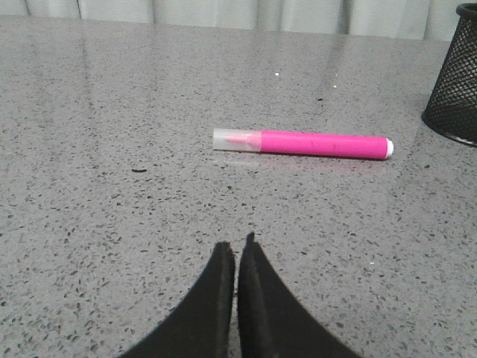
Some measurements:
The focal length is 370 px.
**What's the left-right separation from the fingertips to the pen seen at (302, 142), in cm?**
Estimate: 4.8 centimetres to the right.

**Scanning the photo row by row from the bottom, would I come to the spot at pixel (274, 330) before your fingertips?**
Yes.

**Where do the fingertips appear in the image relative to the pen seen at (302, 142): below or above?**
The fingertips appear below the pen seen at (302, 142) in the image.

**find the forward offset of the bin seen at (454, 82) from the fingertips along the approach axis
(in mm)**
I'd say 197 millimetres.

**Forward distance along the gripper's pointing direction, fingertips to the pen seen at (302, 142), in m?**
0.154 metres ahead.

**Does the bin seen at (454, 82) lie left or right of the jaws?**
Looks like right.

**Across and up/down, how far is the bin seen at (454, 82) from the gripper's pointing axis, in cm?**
It's 17.3 centimetres to the right and 3.0 centimetres up.

